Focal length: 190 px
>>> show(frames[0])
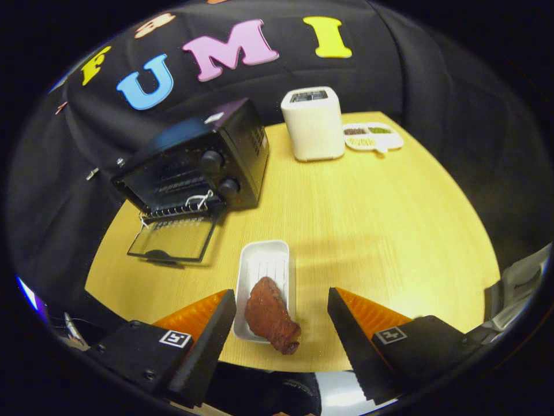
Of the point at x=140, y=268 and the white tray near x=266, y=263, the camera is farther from the point at x=140, y=268.
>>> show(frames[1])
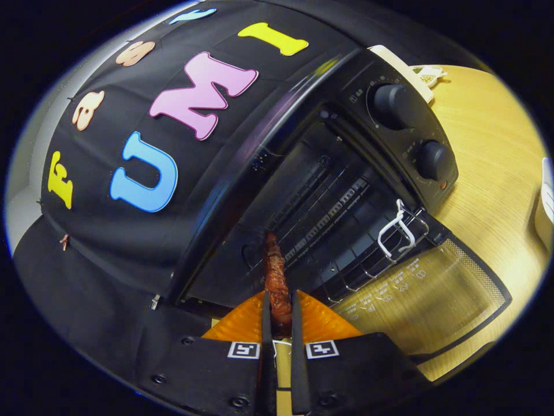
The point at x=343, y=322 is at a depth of 0.08 metres.
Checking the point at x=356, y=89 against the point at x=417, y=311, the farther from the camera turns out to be the point at x=417, y=311.
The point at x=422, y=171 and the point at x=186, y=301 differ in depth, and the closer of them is the point at x=422, y=171.
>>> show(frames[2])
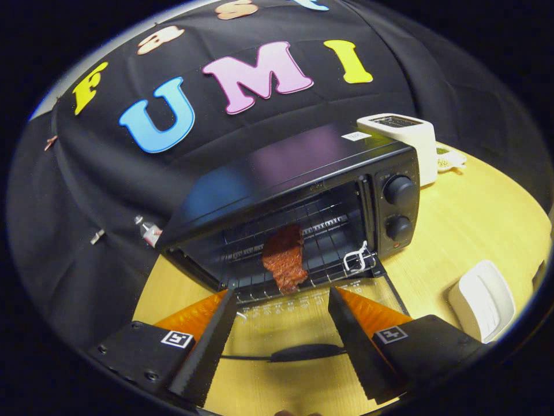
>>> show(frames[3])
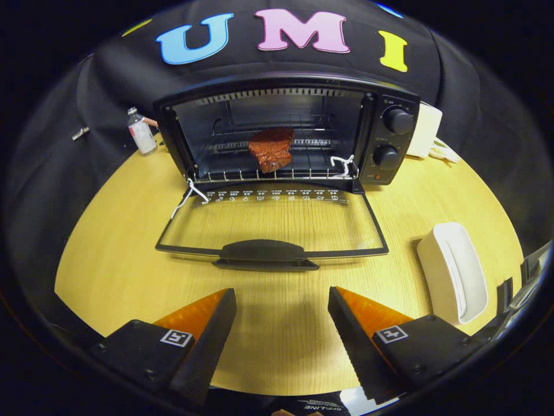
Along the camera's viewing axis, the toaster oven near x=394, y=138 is 0.20 metres out.
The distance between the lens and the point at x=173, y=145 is 0.23 metres.
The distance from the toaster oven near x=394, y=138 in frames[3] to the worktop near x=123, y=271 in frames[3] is 0.47 metres.
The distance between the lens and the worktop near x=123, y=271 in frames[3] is 0.21 metres.
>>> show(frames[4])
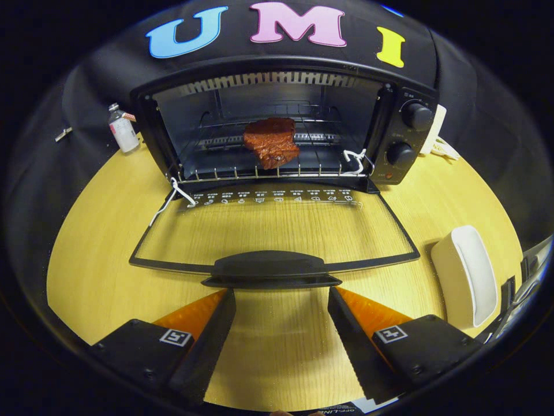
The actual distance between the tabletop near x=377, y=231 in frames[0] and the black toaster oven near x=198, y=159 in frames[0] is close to 0.32 metres.
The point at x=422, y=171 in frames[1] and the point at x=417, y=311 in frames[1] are 0.15 metres apart.
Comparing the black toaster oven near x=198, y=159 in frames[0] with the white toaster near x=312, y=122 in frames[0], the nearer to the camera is the black toaster oven.
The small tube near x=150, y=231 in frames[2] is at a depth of 0.48 metres.
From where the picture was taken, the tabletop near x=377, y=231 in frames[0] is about 0.27 metres away.
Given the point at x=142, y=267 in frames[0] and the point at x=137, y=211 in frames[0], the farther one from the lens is the point at x=137, y=211 in frames[0].
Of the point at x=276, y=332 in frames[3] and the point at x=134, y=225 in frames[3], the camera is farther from the point at x=134, y=225 in frames[3].
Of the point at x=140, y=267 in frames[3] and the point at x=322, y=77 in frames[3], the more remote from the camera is the point at x=140, y=267 in frames[3].
